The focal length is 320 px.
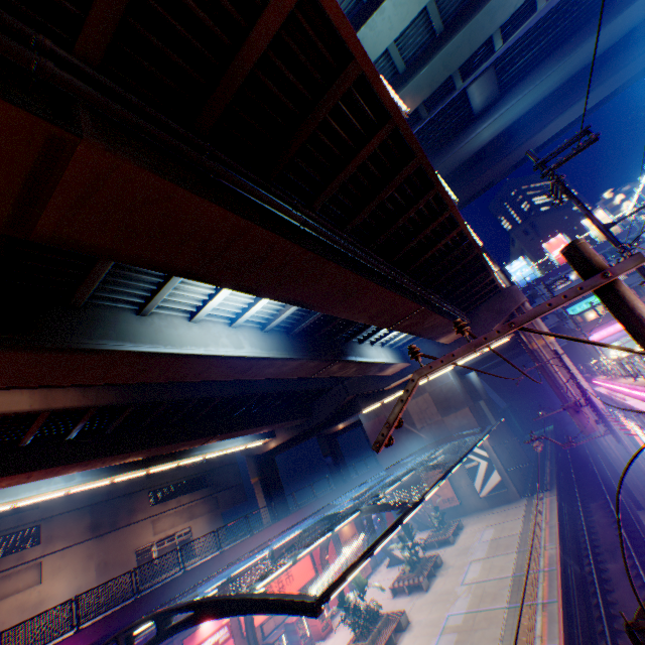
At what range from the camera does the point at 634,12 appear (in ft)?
83.1

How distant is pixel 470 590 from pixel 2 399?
25.1 meters

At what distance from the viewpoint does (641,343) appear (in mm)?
2609

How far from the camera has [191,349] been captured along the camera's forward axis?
1066 centimetres

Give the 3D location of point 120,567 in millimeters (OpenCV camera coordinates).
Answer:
(-19815, 24065, 31625)

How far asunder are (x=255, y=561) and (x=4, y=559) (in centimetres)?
2821

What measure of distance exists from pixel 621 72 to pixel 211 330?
145 feet

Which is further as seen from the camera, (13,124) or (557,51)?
(557,51)

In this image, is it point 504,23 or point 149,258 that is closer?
point 149,258

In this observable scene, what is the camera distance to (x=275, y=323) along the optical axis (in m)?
13.8

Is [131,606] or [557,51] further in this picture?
[557,51]

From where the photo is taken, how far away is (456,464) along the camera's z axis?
59.5 feet

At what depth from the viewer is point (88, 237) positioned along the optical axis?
5.46m

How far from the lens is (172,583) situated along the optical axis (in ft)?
55.3

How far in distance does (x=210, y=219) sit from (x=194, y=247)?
0.80 metres

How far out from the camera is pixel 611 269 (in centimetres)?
266

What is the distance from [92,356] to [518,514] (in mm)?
32028

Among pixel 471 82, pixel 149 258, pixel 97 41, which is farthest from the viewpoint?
pixel 471 82

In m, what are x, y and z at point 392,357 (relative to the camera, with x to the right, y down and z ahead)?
(5.35, 2.66, 24.64)

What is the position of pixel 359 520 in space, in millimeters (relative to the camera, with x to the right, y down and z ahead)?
(3411, 18364, 29906)

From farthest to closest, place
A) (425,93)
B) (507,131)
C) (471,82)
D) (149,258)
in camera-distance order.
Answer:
(507,131) > (471,82) > (425,93) > (149,258)

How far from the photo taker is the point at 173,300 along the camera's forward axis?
10.5 metres

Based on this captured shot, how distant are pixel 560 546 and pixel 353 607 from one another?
1325 centimetres
